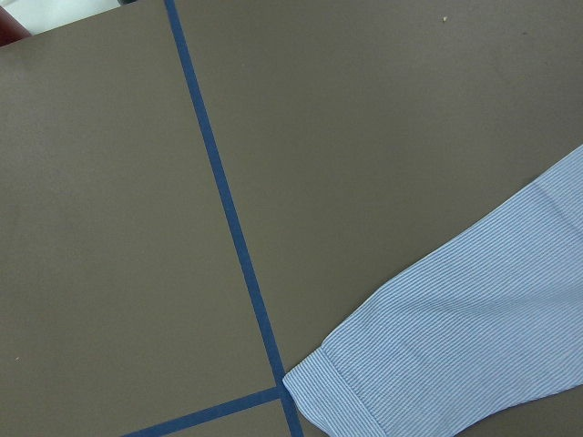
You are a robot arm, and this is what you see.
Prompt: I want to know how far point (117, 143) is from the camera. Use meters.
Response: approximately 0.402 m

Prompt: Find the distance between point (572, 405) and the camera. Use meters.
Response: approximately 0.342 m

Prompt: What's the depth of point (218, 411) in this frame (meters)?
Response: approximately 0.356 m

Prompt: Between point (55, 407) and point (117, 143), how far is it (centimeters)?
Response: approximately 24.0 cm

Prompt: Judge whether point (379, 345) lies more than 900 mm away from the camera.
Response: no

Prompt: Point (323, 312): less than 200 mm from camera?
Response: no

